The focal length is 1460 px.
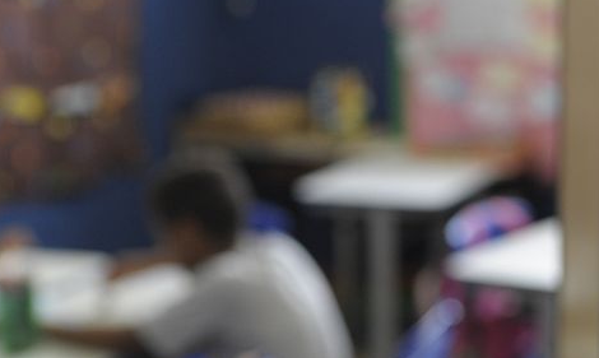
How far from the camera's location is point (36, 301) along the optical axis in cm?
339

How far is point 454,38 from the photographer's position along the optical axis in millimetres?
5618

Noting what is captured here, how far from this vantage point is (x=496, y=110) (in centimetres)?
555

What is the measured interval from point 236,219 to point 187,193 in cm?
12

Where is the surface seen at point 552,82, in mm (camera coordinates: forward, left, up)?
(5457, -940, 359)

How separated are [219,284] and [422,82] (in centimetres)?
280

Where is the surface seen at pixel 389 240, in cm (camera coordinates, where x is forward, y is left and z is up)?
(498, -31, -21)

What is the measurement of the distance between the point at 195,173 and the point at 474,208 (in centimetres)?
232

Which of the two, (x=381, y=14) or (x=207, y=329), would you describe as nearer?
(x=207, y=329)

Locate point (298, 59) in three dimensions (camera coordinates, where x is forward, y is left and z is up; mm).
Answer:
(6242, 3, 509)

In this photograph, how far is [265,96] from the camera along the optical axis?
246 inches

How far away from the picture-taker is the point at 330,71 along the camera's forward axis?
6.12m

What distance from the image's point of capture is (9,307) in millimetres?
3078

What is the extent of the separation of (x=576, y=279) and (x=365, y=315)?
3990 mm

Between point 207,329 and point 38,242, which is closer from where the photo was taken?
point 207,329

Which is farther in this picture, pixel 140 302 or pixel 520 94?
pixel 520 94

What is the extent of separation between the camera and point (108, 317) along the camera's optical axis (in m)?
3.30

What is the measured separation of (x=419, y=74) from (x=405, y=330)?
39.8 inches

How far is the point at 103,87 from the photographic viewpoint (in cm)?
560

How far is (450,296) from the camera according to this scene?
4.05m

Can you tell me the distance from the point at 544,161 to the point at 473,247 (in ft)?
4.81
